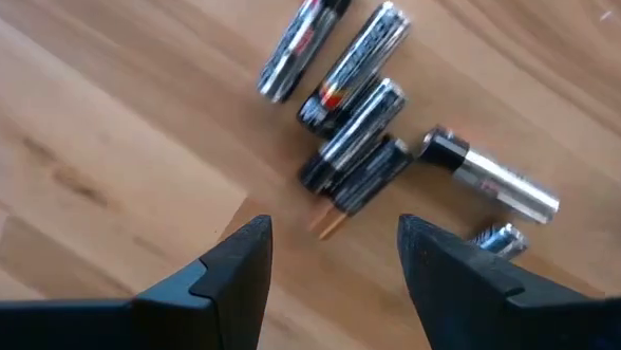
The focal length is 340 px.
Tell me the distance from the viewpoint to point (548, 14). Approx. 11 cm.
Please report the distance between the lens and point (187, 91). Approx. 14 cm.
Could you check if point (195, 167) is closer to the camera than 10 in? Yes.
